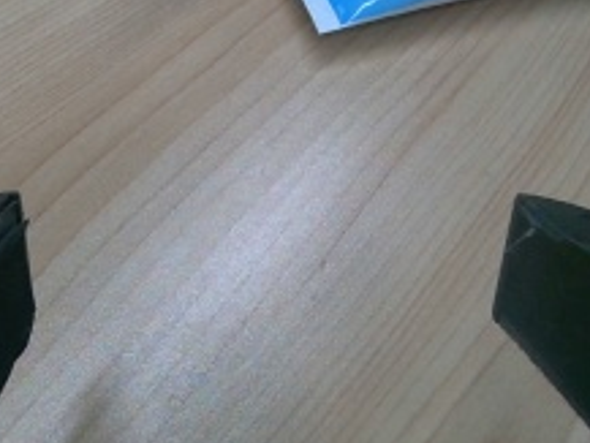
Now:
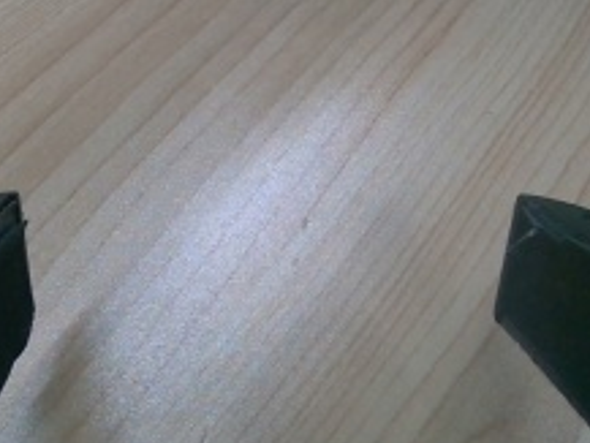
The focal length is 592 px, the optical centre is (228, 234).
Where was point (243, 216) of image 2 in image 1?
[269, 254]
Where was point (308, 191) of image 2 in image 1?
[326, 235]
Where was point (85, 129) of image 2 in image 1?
[132, 171]
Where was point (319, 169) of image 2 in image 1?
[336, 216]
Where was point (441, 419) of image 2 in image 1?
[439, 441]
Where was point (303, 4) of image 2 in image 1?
[325, 69]
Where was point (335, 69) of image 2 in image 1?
[352, 128]
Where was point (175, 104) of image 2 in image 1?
[211, 153]
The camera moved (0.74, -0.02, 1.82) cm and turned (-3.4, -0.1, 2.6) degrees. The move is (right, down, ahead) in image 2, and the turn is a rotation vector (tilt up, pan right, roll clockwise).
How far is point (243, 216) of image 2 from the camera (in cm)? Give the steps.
Match in image 1: (269, 254)
Lens distortion: small
Without the rotation = (269, 254) rotated by (3.4, 0.1, -2.6) degrees = (270, 217)
Parallax in x = 270 - 243 = 27 px
Pixels from centre = 270 - 228 = 42 px
Depth = (focal length * move right - pixels from centre * move ahead) / parallax = (592 * 0.74 - 42 * 1.82) / 27 = (438.08 - 76.44) / 27 = 361.64 / 27 = 13.4 cm
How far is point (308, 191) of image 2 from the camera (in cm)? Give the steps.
Match in image 1: (326, 235)
Lens distortion: small
Without the rotation = (326, 235) rotated by (3.4, 0.1, -2.6) degrees = (326, 195)
Parallax in x = 326 - 308 = 18 px
Pixels from centre = 326 - 228 = 98 px
Depth = (focal length * move right - pixels from centre * move ahead) / parallax = (592 * 0.74 - 98 * 1.82) / 18 = (438.08 - 178.36) / 18 = 259.72 / 18 = 14.4 cm
